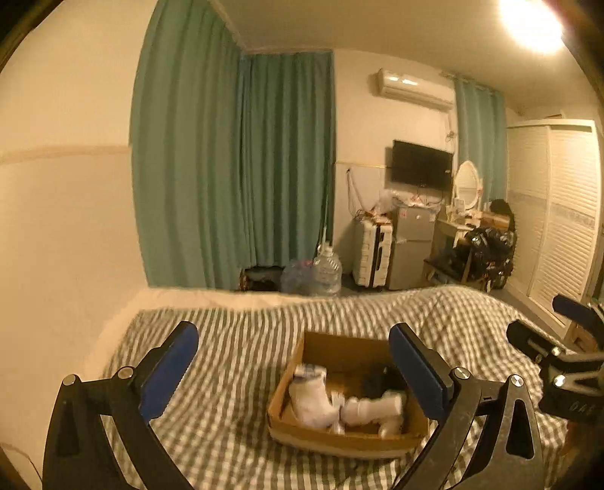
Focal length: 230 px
### In terms of depth, which comes first from the camera: point x=110, y=193 or point x=171, y=104?
point x=110, y=193

### Range to point x=236, y=97 (cm)? Just the number.
185

### What's the distance to point x=234, y=114 from the camera position (cm)? Just the number.
188

### Please tell me the depth of point x=347, y=391 as seen from the camera. Measure in cm. Just the number.
38

### Please tell me the depth of point x=335, y=222 as seen from the camera. Measure in cm. Just the number.
234

### how far away is point x=217, y=171 from the camera in this shot
Measure in cm. Just the number.
157

